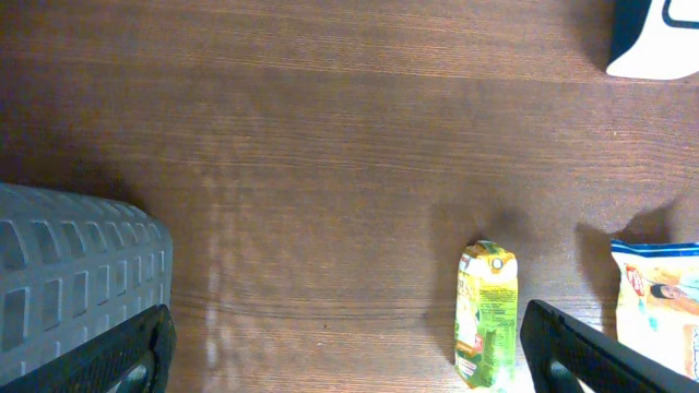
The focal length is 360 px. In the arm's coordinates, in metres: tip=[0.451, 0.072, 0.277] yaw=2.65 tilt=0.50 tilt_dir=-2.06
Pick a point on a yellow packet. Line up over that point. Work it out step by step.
Yellow packet: at (486, 298)
Going straight down, the gripper lands at: (349, 240)
Error right in the image ≈ 0.126 m
Error up in the image ≈ -0.047 m
Image right, in the arm's axes = (cos(yaw), sin(yaw)) = (cos(2.65), sin(2.65)) = (-0.882, 0.472)
Image up, in the arm's axes = (-sin(yaw), cos(yaw)) = (-0.472, -0.882)
Move = error right × image right + error up × image up = 0.126 × (-0.882, 0.472) + (-0.047) × (-0.472, -0.882) = (-0.089, 0.101) m
Target = tip + move = (0.451, 0.072) + (-0.089, 0.101) = (0.362, 0.173) m
Distance to move = √((-0.089)² + 0.101²) = 0.135 m
Lined up before moving (within 0.02 m)? 0.135 ≥ 0.02, so no
